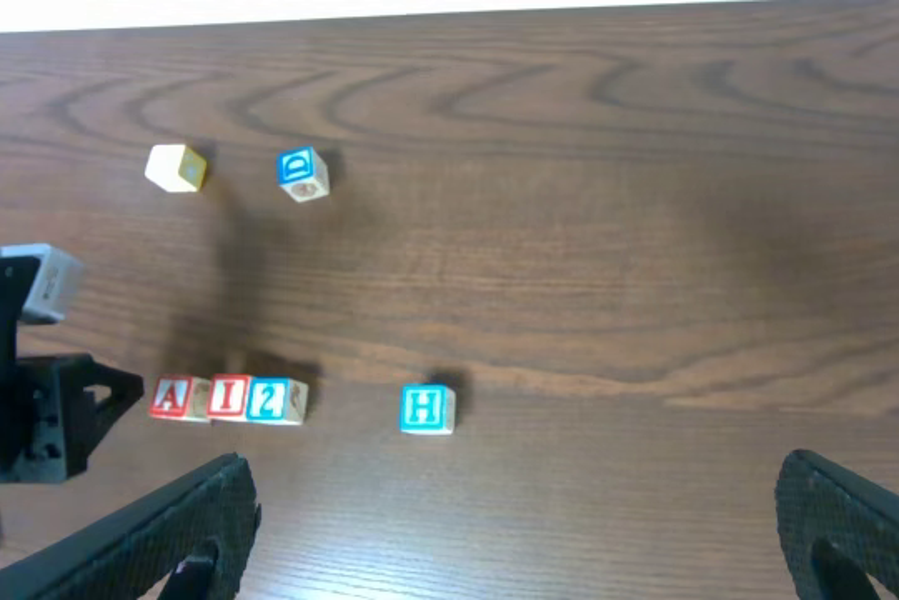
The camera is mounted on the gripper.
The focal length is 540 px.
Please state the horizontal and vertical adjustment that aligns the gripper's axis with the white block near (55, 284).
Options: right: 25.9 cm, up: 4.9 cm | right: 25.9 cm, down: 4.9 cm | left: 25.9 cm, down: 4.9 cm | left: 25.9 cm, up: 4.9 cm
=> left: 25.9 cm, down: 4.9 cm
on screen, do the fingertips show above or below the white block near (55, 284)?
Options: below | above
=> below
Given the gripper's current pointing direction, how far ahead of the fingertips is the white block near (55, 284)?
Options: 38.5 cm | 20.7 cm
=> 20.7 cm
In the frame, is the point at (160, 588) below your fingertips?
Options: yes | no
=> yes
